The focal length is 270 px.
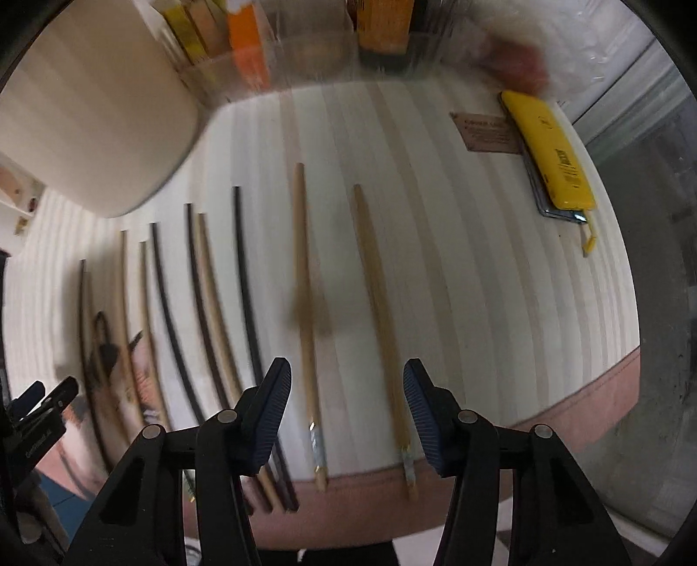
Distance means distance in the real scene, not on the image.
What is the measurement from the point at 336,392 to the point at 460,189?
0.20m

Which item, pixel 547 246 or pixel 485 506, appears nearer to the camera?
pixel 485 506

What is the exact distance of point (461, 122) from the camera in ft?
0.73

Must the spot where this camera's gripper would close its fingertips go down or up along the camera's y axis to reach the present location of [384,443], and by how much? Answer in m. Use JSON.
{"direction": "down", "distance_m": 0.073}

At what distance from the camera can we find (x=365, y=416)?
181mm

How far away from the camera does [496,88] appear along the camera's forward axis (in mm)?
216

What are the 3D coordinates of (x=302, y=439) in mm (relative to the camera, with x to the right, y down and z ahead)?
(-33, 105, 178)

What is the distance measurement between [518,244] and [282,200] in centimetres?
20.8

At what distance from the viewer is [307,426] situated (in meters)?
0.18

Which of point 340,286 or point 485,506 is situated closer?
point 485,506

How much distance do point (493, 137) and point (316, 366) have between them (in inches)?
11.22

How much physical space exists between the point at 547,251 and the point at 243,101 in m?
0.35

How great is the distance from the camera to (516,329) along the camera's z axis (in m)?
0.19

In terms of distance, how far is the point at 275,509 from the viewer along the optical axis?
0.17 m

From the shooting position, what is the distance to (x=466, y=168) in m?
0.21

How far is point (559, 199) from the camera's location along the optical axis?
0.600 feet

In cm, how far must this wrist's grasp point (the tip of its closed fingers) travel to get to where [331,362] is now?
5.9

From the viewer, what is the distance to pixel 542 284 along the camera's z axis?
0.20 metres

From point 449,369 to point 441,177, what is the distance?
0.16 m

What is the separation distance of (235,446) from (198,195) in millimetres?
217

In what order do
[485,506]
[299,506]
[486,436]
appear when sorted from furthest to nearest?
[299,506], [486,436], [485,506]

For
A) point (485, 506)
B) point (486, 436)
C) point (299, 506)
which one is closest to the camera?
point (485, 506)

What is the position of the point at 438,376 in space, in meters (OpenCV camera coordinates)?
(0.068, 0.059, 0.187)

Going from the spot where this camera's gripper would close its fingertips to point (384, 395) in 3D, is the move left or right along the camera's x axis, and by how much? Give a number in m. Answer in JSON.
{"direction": "right", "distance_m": 0.026}

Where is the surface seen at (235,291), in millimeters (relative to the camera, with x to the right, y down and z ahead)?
(-84, -4, 192)

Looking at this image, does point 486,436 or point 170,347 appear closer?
point 486,436

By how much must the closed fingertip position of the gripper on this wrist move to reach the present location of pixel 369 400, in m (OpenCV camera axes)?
(0.015, 0.038, 0.054)
